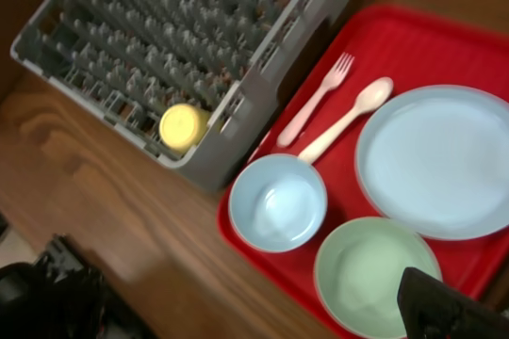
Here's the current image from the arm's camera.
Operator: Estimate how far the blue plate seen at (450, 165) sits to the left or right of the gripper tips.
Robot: 0.233 m right, roughly.
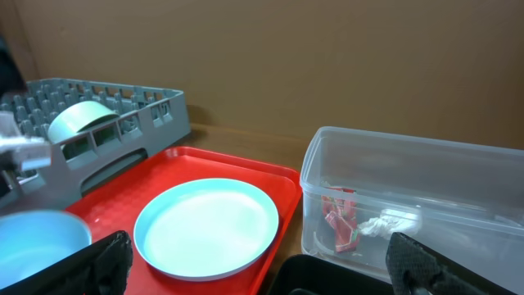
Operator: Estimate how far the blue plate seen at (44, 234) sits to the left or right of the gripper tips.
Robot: 0.249 m left, roughly.
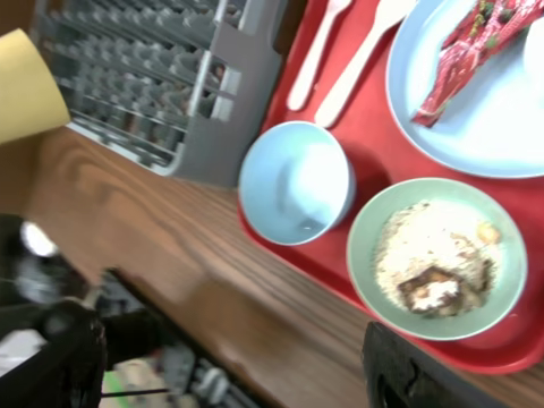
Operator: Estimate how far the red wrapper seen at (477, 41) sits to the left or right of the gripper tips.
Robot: 0.193 m right, roughly.
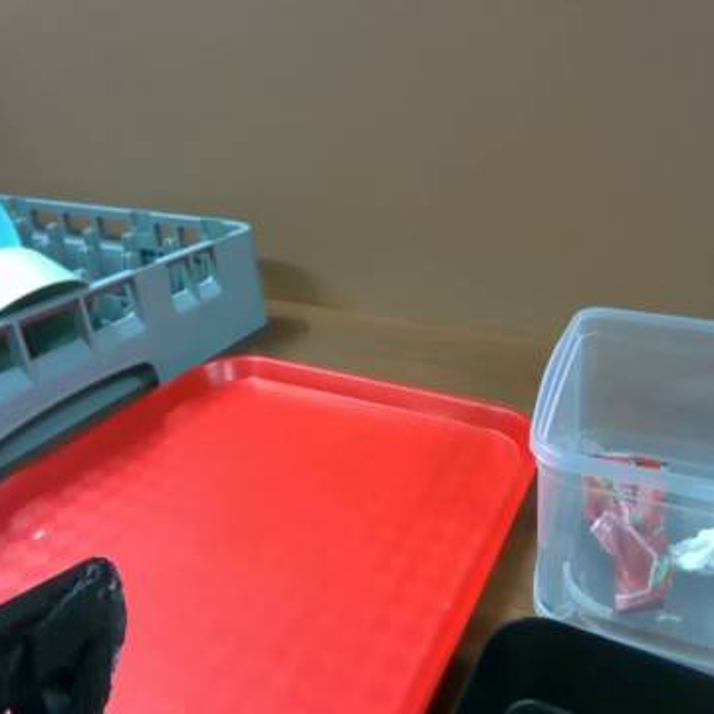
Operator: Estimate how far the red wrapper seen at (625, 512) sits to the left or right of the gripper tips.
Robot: 0.082 m right, roughly.
